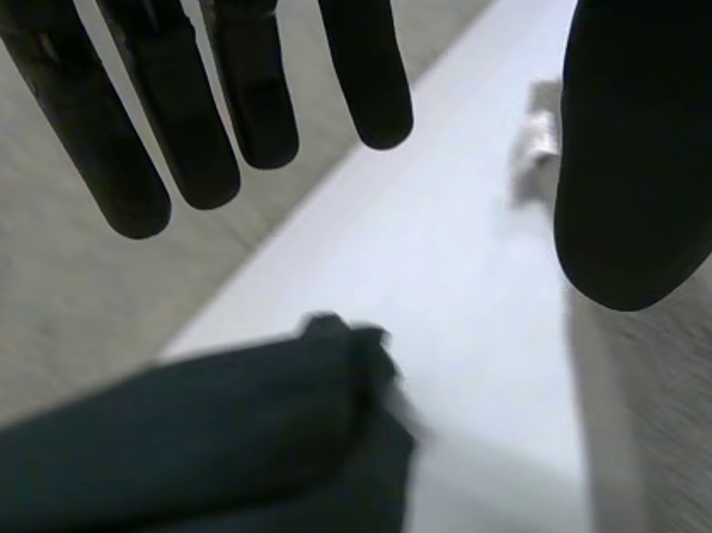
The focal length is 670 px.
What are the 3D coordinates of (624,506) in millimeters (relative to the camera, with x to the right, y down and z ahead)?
(95, 85, 237)

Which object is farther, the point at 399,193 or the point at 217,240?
the point at 217,240

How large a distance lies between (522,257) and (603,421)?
0.12m

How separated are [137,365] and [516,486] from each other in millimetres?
505

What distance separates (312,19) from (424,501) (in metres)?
0.56

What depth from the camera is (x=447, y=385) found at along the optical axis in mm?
324

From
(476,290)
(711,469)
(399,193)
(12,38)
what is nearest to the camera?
(12,38)

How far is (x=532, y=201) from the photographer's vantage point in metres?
0.41

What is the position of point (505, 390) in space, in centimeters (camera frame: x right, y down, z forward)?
(6.7, 5.6, 30.4)

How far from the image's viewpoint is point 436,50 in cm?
72.4

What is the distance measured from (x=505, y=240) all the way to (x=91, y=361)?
1.480 feet

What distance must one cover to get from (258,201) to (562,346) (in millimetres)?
473

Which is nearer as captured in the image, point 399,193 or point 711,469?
point 711,469

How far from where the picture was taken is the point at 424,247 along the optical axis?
43.6 cm

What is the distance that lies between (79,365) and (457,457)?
48.0 centimetres

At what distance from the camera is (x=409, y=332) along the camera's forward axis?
0.37 metres

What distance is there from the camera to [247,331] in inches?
21.09

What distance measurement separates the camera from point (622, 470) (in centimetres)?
24.7

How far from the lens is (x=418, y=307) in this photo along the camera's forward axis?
1.272ft

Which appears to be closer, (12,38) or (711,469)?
(12,38)

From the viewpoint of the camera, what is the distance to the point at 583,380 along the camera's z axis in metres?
0.29

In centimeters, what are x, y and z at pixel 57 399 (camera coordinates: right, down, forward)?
(-29.1, 13.0, 64.1)

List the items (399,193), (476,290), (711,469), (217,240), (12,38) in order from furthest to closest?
(217,240)
(399,193)
(476,290)
(711,469)
(12,38)
